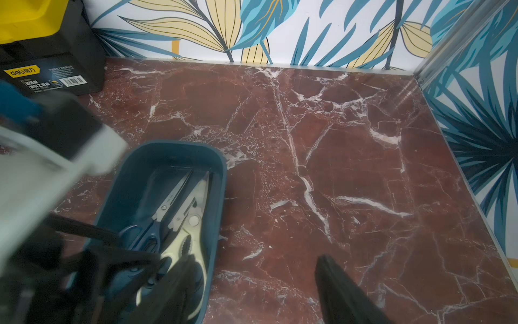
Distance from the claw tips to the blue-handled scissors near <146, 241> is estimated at 24.3 centimetres.
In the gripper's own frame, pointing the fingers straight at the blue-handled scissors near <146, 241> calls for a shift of 16.1 centimetres left and 13.2 centimetres down.
